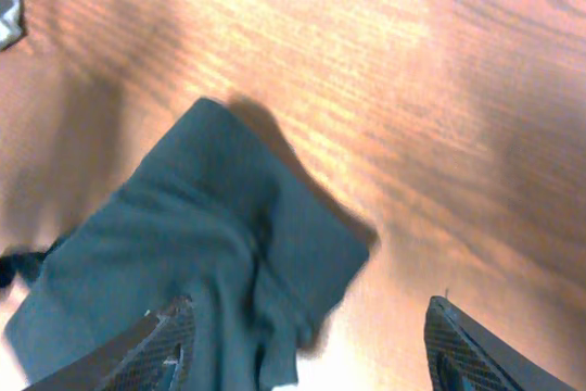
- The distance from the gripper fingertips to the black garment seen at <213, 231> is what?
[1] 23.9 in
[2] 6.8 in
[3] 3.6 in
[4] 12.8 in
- 2
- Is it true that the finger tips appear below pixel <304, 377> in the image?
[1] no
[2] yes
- 1
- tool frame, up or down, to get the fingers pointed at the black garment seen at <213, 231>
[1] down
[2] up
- 1
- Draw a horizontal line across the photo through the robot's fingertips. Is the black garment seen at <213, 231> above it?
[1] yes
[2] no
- 1
